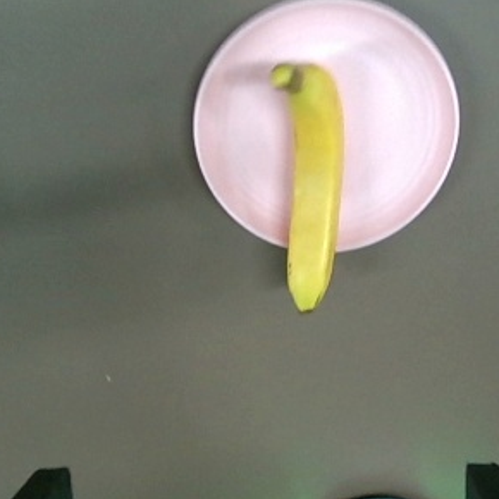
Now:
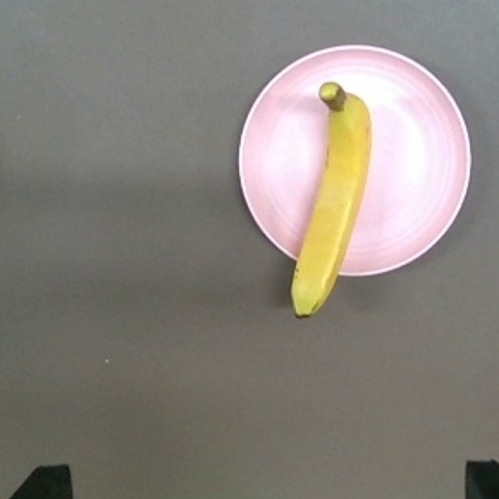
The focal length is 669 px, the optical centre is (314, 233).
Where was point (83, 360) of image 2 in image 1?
[83, 382]
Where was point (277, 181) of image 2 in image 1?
[244, 163]
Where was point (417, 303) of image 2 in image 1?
[420, 253]
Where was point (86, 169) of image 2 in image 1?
[24, 195]
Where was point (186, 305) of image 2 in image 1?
[176, 307]
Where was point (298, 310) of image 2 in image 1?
[300, 305]
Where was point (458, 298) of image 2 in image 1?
[462, 239]
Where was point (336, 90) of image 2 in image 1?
[291, 72]
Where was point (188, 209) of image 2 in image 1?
[151, 212]
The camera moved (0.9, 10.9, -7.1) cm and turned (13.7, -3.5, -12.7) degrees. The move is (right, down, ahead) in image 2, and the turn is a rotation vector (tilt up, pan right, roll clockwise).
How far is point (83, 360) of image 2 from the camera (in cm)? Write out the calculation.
Match in image 1: (83, 382)
Lens distortion: small
With the camera's turn undone = (83, 382) rotated by (-13.7, 3.5, 12.7) degrees = (65, 501)
Shift in y = 501 − 360 = 141 px
Pixels from centre = 501 − 233 = 268 px
Depth = (focal length × move down − pixels from centre × move ahead) ÷ shift = (669 × 10.9 − 268 × (-7.1)) ÷ 141 = (7292.1 − (-1902.8)) ÷ 141 = 9194.9 ÷ 141 = 65.2 cm
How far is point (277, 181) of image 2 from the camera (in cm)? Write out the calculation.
Match in image 1: (244, 163)
Lens distortion: small
With the camera's turn undone = (244, 163) rotated by (-13.7, 3.5, 12.7) degrees = (284, 313)
Shift in y = 313 − 181 = 132 px
Pixels from centre = 313 − 233 = 80 px
Depth = (focal length × move down − pixels from centre × move ahead) ÷ shift = (669 × 10.9 − 80 × (-7.1)) ÷ 132 = (7292.1 − (-568)) ÷ 132 = 7860.1 ÷ 132 = 59.5 cm
